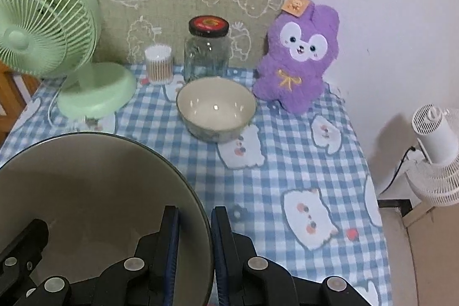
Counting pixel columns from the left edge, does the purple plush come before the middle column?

no

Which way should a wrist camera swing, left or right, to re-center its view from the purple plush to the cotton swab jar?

left

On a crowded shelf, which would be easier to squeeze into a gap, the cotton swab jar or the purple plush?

the cotton swab jar

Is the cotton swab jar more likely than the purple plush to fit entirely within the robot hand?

yes

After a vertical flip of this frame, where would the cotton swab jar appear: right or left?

left

